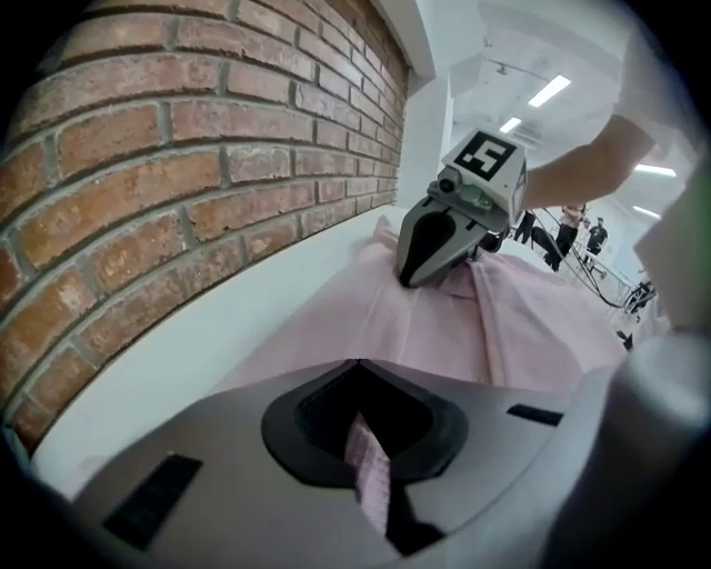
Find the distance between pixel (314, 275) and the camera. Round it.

20 cm

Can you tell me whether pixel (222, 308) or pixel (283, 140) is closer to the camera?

pixel (222, 308)

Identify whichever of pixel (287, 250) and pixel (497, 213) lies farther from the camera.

pixel (287, 250)

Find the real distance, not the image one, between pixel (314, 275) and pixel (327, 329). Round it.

8 cm

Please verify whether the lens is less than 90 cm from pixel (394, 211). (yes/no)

yes

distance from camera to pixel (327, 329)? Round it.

13 cm

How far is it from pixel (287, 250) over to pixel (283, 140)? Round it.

18 cm

